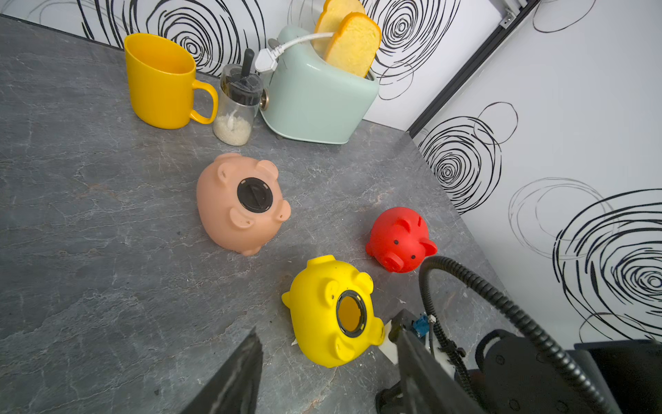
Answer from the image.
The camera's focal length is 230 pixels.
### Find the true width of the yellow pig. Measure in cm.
Somewhere near 9.8 cm.

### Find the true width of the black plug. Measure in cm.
Somewhere near 4.4 cm.

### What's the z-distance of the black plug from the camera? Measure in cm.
It's roughly 28.2 cm from the lens.

